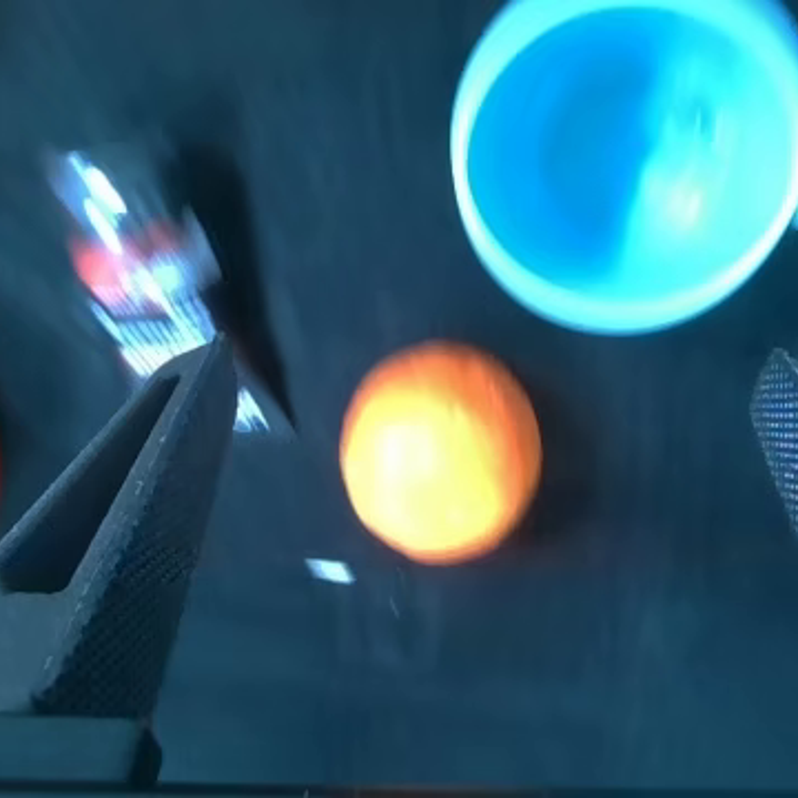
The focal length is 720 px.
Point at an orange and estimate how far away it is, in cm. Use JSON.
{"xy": [440, 448], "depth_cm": 23.2}
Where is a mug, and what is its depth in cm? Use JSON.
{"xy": [641, 154], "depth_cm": 24.6}
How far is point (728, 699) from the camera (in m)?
0.32
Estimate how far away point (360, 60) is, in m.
0.26
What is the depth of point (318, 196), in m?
0.28
